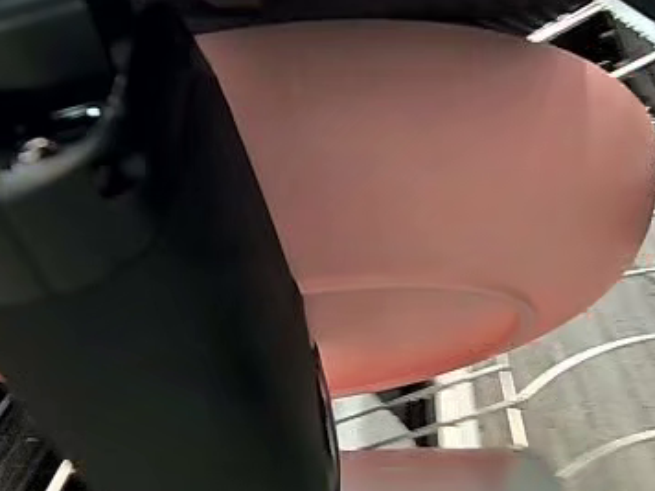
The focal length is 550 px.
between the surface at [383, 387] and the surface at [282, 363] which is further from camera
the surface at [383, 387]
